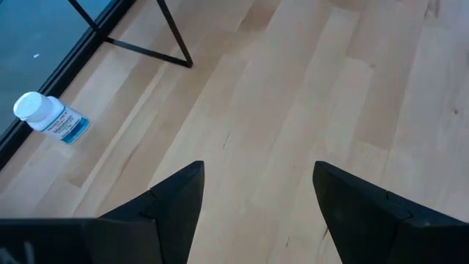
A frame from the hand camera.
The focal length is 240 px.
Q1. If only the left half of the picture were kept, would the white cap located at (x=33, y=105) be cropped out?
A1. No

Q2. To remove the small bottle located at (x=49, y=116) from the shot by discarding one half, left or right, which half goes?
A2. Left

